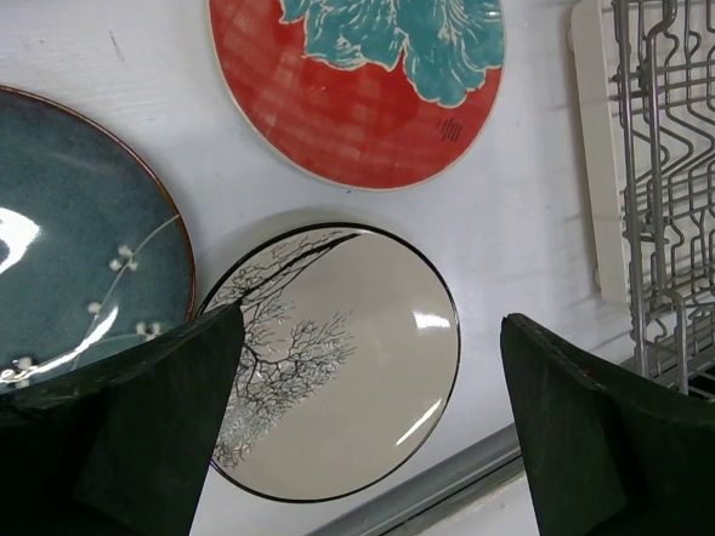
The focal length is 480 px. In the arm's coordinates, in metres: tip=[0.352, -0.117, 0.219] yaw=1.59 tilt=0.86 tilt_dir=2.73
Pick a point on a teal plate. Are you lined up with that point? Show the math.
Teal plate: pixel (98, 262)
Spot straight below the gripper: (259, 259)
Offset right in the image ~ -0.096 m
Offset up in the image ~ 0.001 m
Image right, in the arm's axes = (cos(yaw), sin(yaw)) = (cos(1.59), sin(1.59)) = (-0.019, 1.000)
Image up, in the arm's axes = (-sin(yaw), cos(yaw)) = (-1.000, -0.019)
Move = offset right * image right + offset up * image up = -0.096 * (-0.019, 1.000) + 0.001 * (-1.000, -0.019) = (0.001, -0.096) m
New position = tip + move = (0.352, -0.117) + (0.001, -0.096) = (0.353, -0.213) m
Distance to move = sqrt(0.001**2 + (-0.096)**2) = 0.096 m
Lined up (within 0.02 m)? 0.096 >= 0.02, so no
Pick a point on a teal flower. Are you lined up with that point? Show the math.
Teal flower: pixel (365, 16)
Spot straight below the gripper: (259, 259)
Offset right in the image ~ 0.077 m
Offset up in the image ~ 0.168 m
Image right, in the arm's axes = (cos(yaw), sin(yaw)) = (cos(1.59), sin(1.59)) = (-0.019, 1.000)
Image up, in the arm's axes = (-sin(yaw), cos(yaw)) = (-1.000, -0.019)
Move = offset right * image right + offset up * image up = 0.077 * (-0.019, 1.000) + 0.168 * (-1.000, -0.019) = (-0.169, 0.074) m
New position = tip + move = (0.352, -0.117) + (-0.169, 0.074) = (0.183, -0.043) m
Distance to move = sqrt((-0.169)**2 + 0.074**2) = 0.184 m
Lined up (within 0.02 m)? 0.184 >= 0.02, so no
